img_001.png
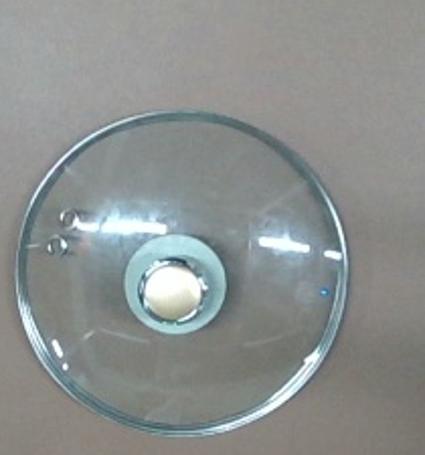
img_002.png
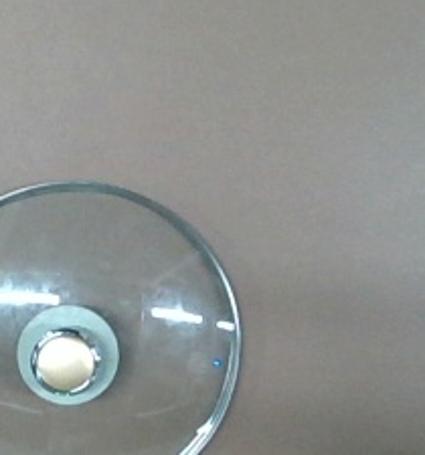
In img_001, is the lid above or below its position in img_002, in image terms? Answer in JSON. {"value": "above"}
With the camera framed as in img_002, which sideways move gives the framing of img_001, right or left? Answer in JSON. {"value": "left"}
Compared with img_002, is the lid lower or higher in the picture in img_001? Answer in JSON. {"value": "higher"}
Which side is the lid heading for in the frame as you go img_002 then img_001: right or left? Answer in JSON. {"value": "right"}
